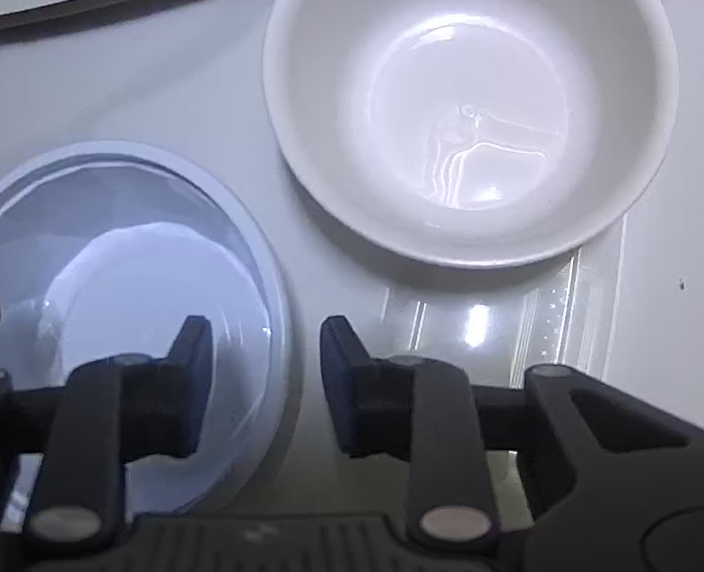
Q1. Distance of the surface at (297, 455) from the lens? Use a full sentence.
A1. From where the picture was taken, the surface at (297, 455) is about 205 mm away.

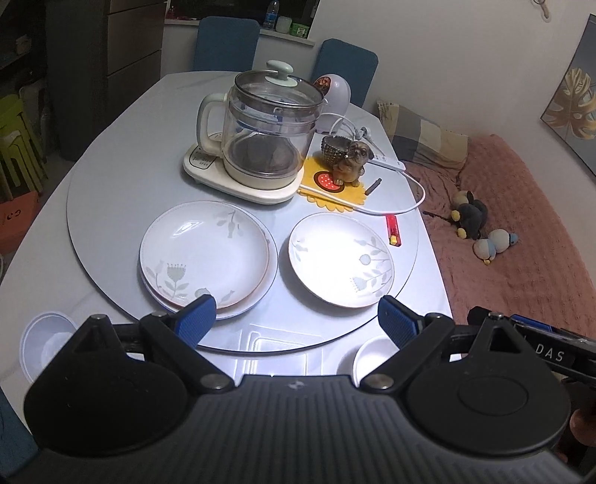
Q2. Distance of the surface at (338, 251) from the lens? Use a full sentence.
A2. From where the picture was taken, the surface at (338, 251) is about 495 mm away.

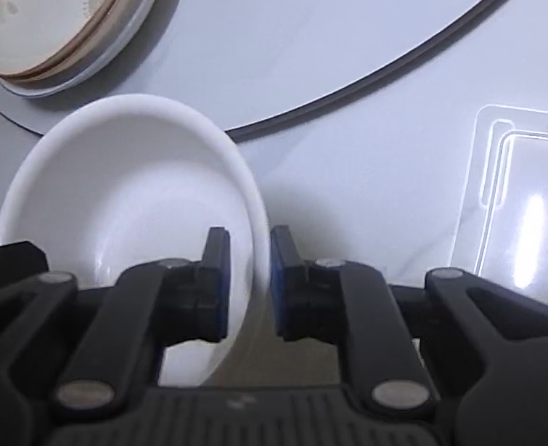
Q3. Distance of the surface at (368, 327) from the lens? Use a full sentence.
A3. From where the picture was taken, the surface at (368, 327) is about 81 mm away.

